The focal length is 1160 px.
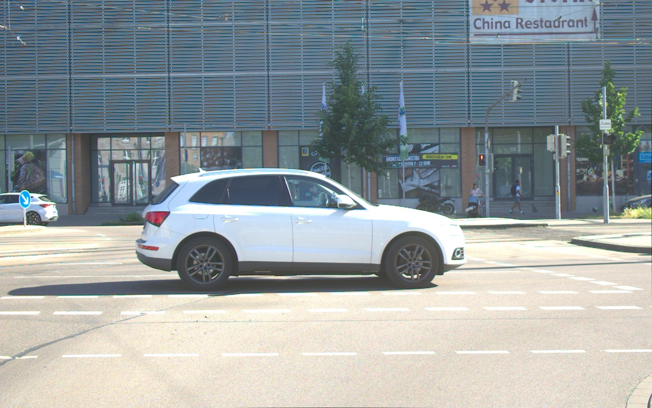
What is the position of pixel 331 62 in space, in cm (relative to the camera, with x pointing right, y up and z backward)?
(44, 730, -6242)

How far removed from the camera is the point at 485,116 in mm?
62162

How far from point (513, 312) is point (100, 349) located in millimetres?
5092

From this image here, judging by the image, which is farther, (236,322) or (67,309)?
(67,309)

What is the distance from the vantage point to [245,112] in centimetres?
6261

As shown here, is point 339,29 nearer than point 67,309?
No

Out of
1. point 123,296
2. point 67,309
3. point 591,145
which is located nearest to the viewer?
point 67,309

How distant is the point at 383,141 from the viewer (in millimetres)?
53845

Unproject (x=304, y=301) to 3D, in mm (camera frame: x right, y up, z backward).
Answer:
(-236, -1248, -14483)

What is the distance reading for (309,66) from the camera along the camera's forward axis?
6252 centimetres

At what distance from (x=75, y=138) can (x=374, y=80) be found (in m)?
16.7

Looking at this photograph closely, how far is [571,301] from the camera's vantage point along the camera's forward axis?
14.6 metres

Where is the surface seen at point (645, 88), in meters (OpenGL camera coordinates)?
(17.09, 5.85, -61.87)

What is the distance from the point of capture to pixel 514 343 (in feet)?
36.4

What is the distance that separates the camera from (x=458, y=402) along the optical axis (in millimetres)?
8182

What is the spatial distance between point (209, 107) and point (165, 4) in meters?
6.10

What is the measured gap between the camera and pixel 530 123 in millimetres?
62025

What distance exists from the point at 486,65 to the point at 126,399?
183ft

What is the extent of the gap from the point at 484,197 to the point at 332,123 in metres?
10.1

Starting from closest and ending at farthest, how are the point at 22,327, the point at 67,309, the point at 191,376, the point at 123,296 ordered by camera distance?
the point at 191,376
the point at 22,327
the point at 67,309
the point at 123,296

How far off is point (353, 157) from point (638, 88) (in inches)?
533

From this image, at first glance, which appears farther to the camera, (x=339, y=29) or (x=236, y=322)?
(x=339, y=29)

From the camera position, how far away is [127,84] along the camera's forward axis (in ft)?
206
